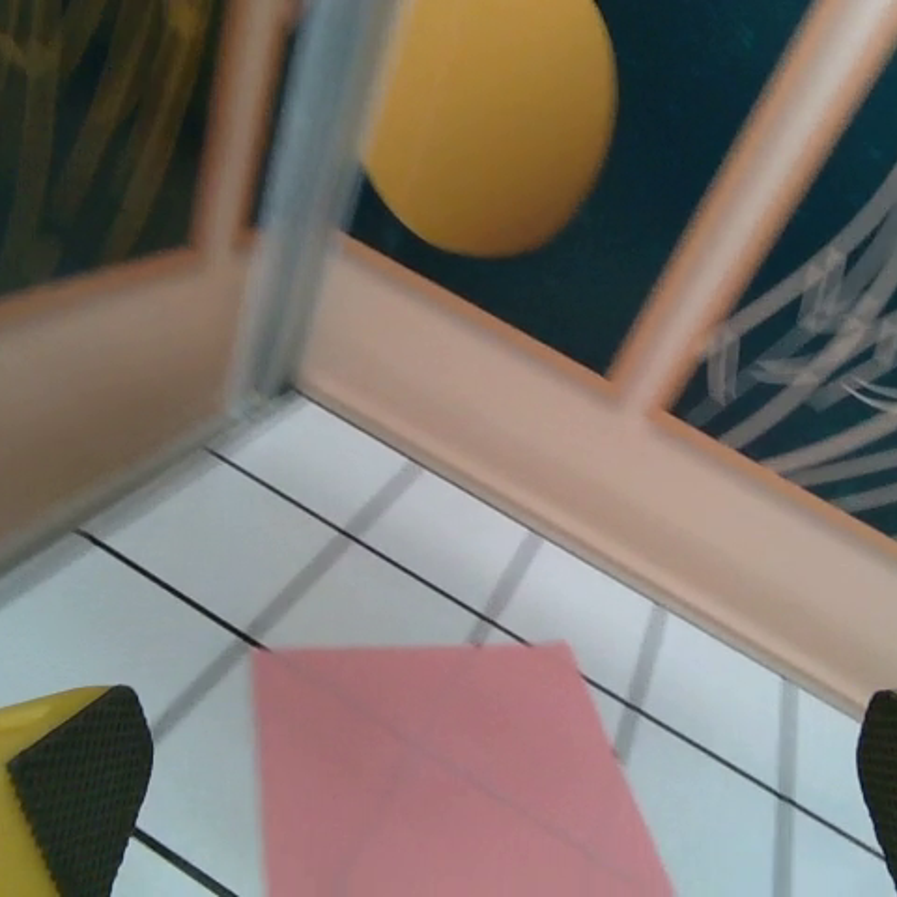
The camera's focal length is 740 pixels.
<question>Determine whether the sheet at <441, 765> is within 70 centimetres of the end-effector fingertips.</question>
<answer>yes</answer>
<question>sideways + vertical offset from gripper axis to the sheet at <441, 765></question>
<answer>left 2.8 centimetres, down 22.7 centimetres</answer>
